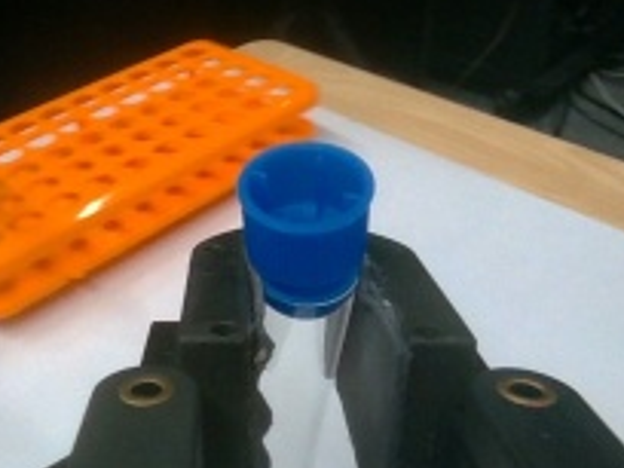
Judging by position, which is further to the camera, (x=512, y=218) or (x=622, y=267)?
(x=512, y=218)

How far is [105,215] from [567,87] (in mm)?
1627

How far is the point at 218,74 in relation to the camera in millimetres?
438

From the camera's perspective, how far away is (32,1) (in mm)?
1060

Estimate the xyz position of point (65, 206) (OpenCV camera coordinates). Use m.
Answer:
(-0.127, -0.014, 0.331)

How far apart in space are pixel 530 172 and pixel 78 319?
30.4 cm

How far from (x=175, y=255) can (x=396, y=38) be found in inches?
51.10

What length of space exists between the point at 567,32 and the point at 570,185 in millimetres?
1376

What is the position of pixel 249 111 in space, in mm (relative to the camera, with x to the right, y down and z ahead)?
(-38, -73, 396)

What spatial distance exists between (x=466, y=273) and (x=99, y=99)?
0.25 m

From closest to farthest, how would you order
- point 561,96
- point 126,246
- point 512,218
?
point 126,246 → point 512,218 → point 561,96

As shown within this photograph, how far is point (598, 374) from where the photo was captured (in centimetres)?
30.0

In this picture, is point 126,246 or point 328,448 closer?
point 328,448

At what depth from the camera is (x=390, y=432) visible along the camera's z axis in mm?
79

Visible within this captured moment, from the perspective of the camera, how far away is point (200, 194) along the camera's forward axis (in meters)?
0.38

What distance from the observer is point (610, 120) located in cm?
169.7

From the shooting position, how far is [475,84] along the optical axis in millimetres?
1586

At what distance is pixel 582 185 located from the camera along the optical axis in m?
0.45

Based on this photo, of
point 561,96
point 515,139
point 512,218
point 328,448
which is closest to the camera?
point 328,448

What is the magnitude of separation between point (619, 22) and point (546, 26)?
0.46 metres

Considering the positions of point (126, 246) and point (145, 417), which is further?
point (126, 246)

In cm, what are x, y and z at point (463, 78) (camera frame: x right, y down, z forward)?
(33.7, -35.4, 157.4)

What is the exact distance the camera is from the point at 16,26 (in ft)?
3.43
